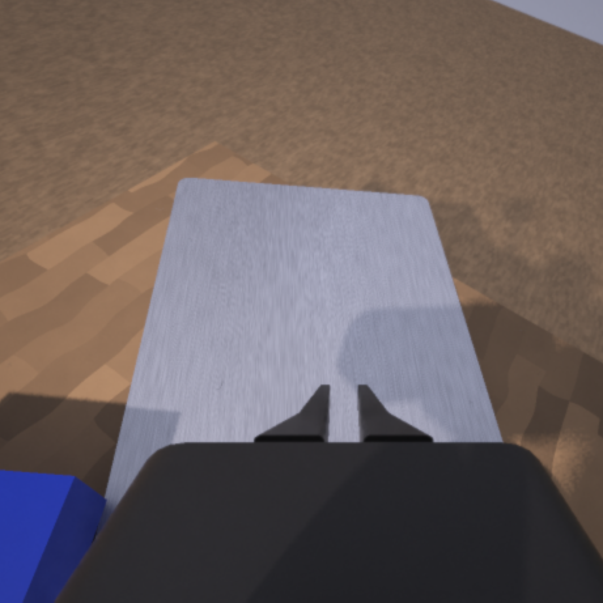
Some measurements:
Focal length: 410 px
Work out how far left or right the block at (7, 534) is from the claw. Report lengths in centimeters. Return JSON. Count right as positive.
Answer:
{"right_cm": -13.8}
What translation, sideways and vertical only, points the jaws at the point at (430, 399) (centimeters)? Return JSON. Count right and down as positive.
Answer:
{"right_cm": 6.2, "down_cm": 6.9}
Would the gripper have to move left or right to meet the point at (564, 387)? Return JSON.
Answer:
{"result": "right"}
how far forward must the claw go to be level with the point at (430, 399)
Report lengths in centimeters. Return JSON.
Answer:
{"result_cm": 10.0}
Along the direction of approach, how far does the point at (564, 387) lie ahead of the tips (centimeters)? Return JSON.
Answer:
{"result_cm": 12.8}
